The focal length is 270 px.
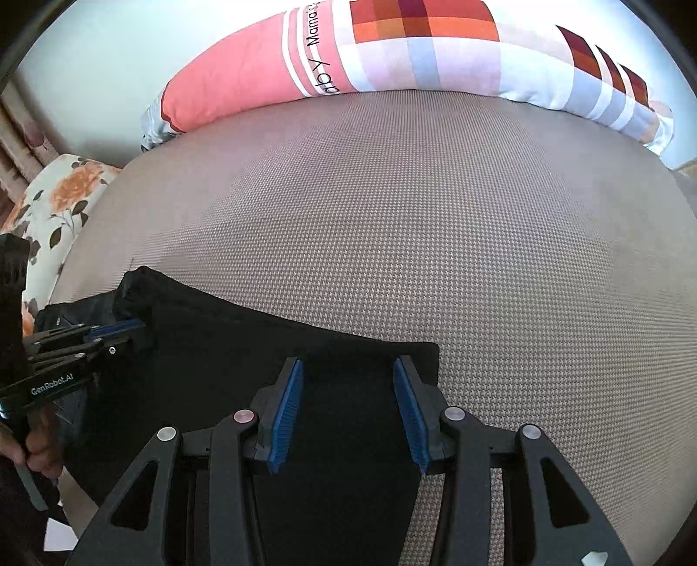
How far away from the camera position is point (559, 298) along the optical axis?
0.129 m

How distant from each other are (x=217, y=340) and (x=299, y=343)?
0.190ft

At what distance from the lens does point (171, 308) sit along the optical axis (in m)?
0.172

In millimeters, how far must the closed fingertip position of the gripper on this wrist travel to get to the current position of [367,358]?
11

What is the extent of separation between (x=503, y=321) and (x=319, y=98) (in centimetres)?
36.3

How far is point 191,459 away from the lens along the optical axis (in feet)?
0.198

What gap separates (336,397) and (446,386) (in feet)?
0.184

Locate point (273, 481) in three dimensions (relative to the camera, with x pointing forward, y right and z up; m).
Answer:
(0.115, -0.039, -0.099)

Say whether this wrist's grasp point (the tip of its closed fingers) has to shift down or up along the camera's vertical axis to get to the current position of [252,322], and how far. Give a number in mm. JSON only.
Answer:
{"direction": "up", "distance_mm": 21}

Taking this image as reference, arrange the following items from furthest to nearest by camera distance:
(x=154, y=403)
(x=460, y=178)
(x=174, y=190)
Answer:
(x=174, y=190)
(x=460, y=178)
(x=154, y=403)

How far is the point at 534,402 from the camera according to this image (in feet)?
0.358

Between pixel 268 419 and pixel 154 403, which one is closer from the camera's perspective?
pixel 268 419

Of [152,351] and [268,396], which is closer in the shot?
[268,396]

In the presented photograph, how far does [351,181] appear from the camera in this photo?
0.675 feet

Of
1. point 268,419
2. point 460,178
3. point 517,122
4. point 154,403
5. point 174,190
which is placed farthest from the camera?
point 174,190

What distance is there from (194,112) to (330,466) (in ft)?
1.754

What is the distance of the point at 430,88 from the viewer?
25.5 cm

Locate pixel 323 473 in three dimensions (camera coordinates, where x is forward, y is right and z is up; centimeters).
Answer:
(11.2, -1.2, -8.7)

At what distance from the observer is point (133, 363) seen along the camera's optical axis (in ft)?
0.535

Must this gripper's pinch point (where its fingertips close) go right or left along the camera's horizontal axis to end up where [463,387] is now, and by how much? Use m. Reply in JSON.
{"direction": "right", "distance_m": 0.059}

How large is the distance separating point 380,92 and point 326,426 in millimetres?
376

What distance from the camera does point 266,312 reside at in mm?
168

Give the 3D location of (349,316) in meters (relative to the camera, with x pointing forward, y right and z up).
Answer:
(0.154, 0.002, -0.012)

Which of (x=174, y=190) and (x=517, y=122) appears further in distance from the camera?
(x=174, y=190)

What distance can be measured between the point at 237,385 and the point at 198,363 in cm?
3.6

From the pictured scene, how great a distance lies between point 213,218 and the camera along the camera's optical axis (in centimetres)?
22.7

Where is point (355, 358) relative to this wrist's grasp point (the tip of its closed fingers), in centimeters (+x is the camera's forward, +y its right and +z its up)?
(0.3, 0.3, 0.6)
